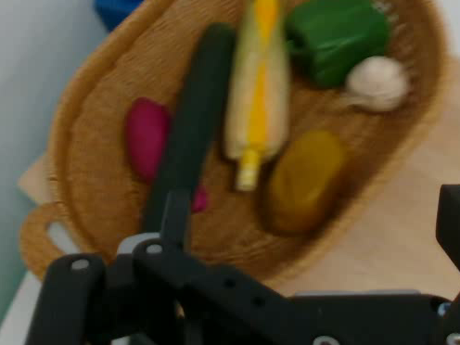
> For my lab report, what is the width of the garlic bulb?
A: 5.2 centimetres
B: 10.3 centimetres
A
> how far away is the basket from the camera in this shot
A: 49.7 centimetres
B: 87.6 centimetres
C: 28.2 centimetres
A
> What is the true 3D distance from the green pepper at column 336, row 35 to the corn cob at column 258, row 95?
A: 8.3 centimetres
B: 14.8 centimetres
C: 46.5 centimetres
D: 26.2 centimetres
A
